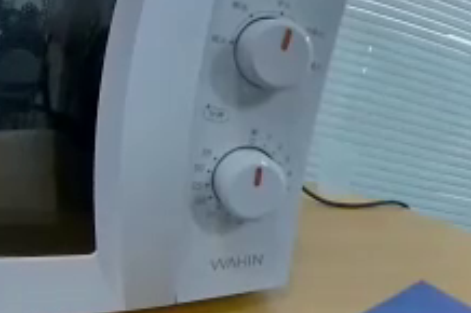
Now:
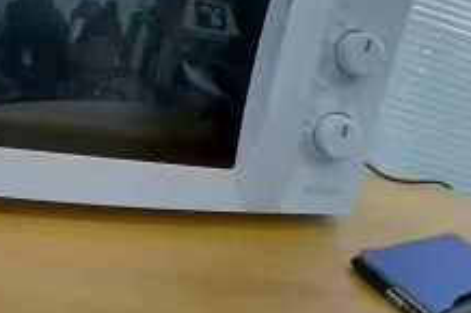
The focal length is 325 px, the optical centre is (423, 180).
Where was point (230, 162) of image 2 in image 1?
[88, 245]
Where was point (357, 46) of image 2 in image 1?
[269, 40]
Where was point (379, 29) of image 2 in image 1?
[303, 13]
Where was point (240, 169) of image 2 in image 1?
[106, 251]
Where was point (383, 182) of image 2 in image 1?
[327, 211]
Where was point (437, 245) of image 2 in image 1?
[408, 299]
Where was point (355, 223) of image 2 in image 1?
[292, 289]
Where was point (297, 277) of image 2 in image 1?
out of view
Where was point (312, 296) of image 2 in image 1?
out of view
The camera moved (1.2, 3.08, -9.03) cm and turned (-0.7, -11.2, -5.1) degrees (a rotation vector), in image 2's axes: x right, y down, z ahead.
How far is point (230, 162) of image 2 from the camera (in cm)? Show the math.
Match in image 1: (88, 245)
Lens distortion: too large to triangulate
Depth ≈ 24.1 cm
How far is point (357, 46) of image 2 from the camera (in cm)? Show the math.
Match in image 1: (269, 40)
Lens distortion: too large to triangulate
Depth ≈ 25.3 cm
